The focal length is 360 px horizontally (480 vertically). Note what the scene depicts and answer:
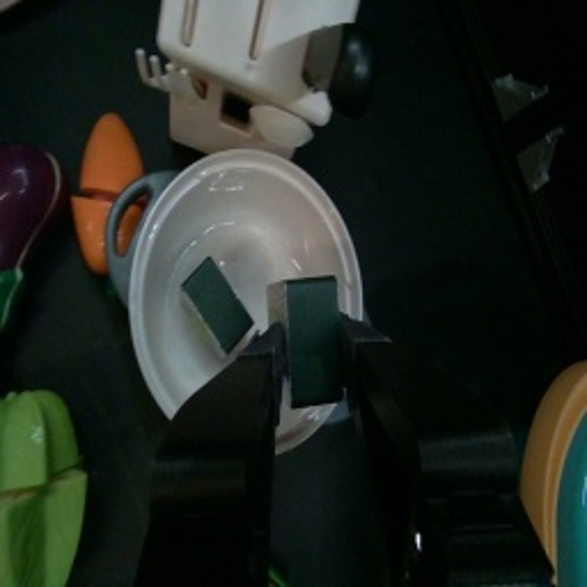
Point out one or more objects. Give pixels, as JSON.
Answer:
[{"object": "carrot", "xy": [108, 161]}, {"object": "white pot", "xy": [239, 276]}, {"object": "white knife block", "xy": [253, 51]}]

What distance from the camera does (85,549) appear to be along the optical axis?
0.22m

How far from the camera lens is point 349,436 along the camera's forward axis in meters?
0.27
